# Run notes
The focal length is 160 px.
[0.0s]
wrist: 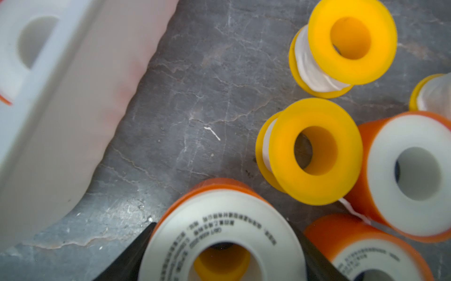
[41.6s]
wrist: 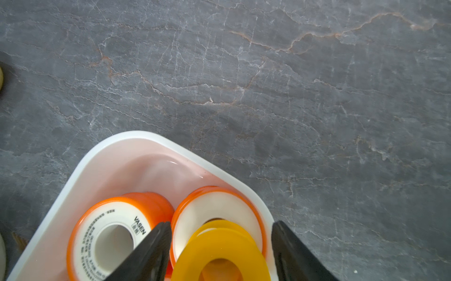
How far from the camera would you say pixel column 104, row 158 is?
13.0 centimetres
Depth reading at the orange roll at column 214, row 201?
12.3 centimetres
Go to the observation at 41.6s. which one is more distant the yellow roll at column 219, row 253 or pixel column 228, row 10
pixel column 228, row 10
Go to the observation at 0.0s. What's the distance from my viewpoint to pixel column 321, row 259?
6.5 centimetres
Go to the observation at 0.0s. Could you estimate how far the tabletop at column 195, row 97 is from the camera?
11.6 centimetres
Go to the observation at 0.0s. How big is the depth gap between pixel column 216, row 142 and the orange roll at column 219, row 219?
5.0 centimetres
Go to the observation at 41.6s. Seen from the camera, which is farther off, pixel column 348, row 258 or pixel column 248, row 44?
pixel column 248, row 44
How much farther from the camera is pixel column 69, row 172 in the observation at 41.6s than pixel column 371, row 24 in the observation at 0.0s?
8.6 centimetres
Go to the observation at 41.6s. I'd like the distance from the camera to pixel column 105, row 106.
19.7 centimetres
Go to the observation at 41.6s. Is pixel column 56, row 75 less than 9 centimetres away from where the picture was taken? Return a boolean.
false
